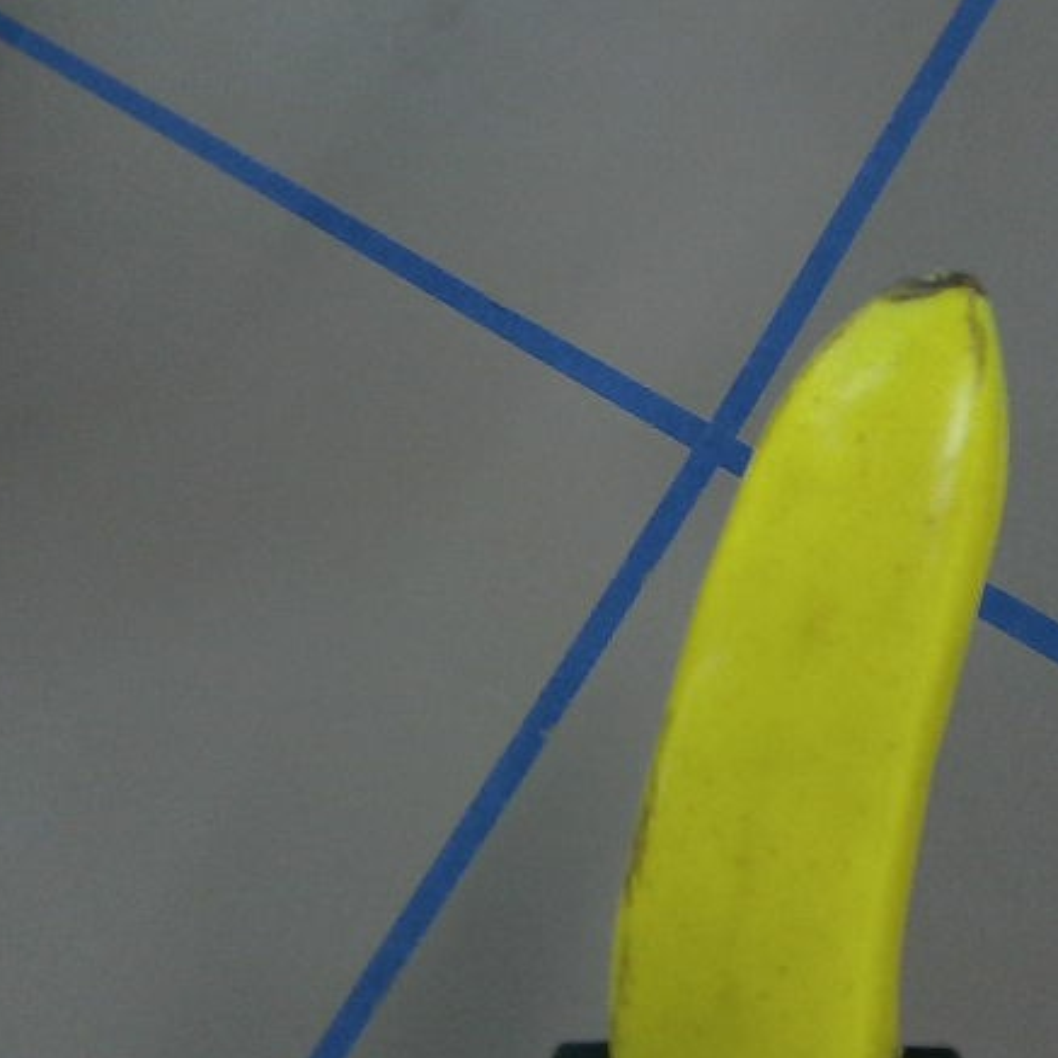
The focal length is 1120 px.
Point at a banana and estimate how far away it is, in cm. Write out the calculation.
Position in the image: (785, 805)
Edges: (681, 658), (947, 707)
Size in the image = sqrt((947 - 681)^2 + (707 - 658)^2) = 270 px
Physical size: about 3.1 cm
Distance from the camera = focal length * physical size / size in the image = 1120 * 3.1 / 270 = 12.9 cm
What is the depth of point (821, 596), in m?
0.126
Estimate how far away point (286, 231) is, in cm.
41.5
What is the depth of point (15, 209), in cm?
45.4
